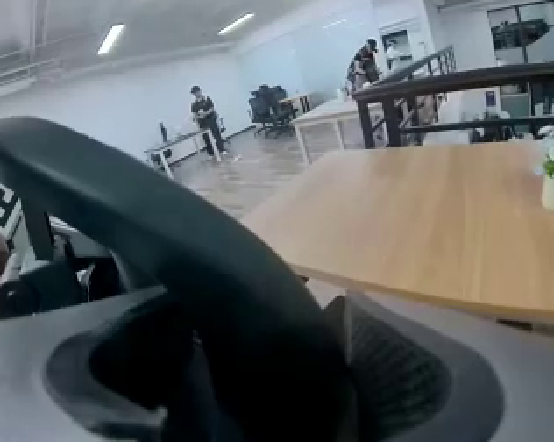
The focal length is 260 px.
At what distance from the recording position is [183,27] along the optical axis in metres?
5.160

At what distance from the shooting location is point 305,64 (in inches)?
208.81

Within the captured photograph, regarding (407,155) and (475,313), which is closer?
(475,313)

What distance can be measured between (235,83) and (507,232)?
21.148 ft

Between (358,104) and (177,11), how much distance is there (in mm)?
5759

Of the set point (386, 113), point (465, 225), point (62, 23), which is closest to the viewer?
point (465, 225)

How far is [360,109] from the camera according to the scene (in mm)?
1338

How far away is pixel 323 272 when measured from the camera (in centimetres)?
63.6

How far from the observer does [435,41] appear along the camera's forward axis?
4381 millimetres

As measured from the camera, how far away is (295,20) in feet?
16.095

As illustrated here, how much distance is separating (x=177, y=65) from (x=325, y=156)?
593.9 centimetres

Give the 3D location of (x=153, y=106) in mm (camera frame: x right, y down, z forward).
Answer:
(-2911, -2585, 5385)

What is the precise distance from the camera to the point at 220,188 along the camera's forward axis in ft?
12.724

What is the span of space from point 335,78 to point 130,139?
4888mm

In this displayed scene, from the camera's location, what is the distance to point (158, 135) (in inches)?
223.13

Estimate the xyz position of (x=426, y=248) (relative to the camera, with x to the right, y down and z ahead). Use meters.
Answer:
(0.344, 0.073, 0.580)

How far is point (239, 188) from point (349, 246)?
3.108m

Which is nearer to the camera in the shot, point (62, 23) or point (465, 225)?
point (465, 225)

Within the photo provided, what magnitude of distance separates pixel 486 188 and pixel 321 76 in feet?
18.503

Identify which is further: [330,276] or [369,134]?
[369,134]

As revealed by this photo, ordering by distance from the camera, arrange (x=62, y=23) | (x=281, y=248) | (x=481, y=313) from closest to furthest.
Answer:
(x=481, y=313), (x=281, y=248), (x=62, y=23)

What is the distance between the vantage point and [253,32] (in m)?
5.244

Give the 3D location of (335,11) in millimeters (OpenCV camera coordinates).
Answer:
(1360, -4502, 4559)
